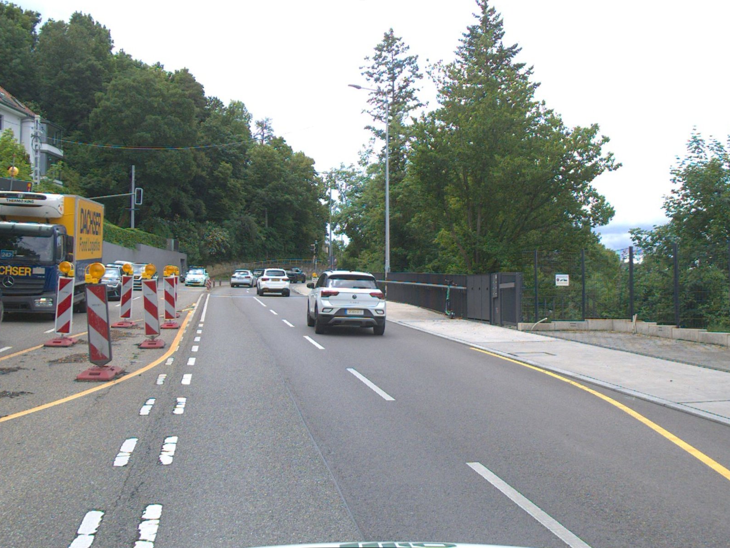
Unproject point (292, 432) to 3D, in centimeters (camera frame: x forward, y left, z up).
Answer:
(735, 72, -150)

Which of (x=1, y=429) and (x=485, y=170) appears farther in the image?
(x=485, y=170)

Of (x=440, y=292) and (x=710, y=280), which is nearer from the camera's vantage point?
(x=710, y=280)

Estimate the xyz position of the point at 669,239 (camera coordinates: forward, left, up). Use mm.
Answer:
(21391, -8799, 952)

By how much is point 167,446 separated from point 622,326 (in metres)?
16.7

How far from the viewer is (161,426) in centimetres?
725

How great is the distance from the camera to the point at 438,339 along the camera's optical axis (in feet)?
59.7

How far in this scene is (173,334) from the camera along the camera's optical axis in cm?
1699

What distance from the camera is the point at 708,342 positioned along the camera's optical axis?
1660 cm

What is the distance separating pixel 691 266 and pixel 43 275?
17678mm

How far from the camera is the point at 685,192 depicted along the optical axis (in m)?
21.2

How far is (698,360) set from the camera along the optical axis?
1357 cm

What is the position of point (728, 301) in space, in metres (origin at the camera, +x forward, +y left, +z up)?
(17.75, -8.72, -0.63)

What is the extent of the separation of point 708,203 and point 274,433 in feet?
58.9

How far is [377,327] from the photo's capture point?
1844cm

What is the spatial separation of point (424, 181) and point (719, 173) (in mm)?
9590

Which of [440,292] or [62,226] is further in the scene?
[440,292]

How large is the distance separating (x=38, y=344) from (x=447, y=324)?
1210 cm

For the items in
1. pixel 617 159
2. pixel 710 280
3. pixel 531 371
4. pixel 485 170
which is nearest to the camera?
pixel 531 371

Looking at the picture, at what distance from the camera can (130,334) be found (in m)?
17.1

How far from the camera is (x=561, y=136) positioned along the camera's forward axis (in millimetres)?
25452

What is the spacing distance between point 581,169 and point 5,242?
725 inches

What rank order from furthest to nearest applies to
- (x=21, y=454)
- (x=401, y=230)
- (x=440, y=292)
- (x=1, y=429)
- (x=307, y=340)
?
(x=401, y=230), (x=440, y=292), (x=307, y=340), (x=1, y=429), (x=21, y=454)
